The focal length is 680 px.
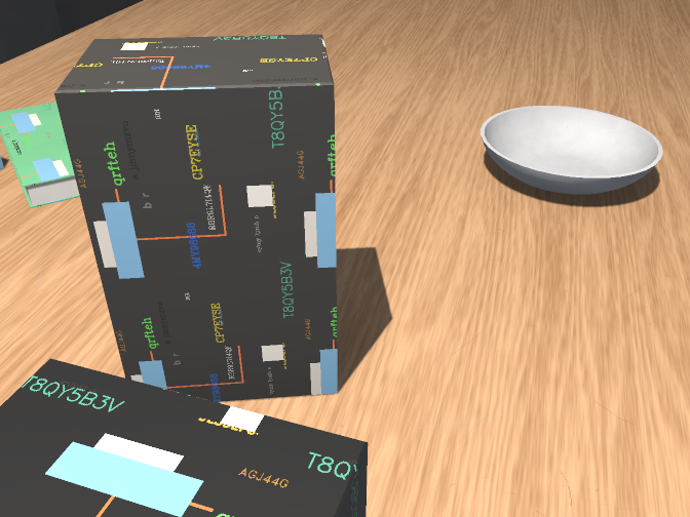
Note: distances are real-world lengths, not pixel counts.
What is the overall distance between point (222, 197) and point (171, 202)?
20 millimetres

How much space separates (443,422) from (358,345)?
6.8 cm

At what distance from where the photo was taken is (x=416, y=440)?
314mm

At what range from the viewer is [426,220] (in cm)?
48.1

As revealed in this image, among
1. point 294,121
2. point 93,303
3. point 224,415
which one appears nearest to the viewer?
point 224,415

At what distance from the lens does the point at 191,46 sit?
0.286 metres

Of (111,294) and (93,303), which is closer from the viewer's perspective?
(111,294)

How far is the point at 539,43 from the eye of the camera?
83.8 centimetres

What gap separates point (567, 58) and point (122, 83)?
66.0 centimetres

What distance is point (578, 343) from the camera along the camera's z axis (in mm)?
371

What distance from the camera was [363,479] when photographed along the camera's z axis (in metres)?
0.218

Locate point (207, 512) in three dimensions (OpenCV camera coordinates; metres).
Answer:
(-0.039, 0.072, 0.191)

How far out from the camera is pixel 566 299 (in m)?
0.404

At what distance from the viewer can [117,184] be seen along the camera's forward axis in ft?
0.867

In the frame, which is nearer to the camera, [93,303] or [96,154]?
[96,154]

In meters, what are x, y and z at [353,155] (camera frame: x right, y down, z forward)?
(0.007, -0.087, 0.570)

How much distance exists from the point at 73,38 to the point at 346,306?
64.1 centimetres

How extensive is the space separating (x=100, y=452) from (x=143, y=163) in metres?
0.109

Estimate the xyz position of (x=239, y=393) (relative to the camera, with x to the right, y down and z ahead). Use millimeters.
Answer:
(-52, 66, 332)

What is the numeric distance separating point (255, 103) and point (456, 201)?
0.278 m

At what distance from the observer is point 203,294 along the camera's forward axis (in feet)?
0.976

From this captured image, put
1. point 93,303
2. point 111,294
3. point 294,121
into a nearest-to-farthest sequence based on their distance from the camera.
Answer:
point 294,121
point 111,294
point 93,303
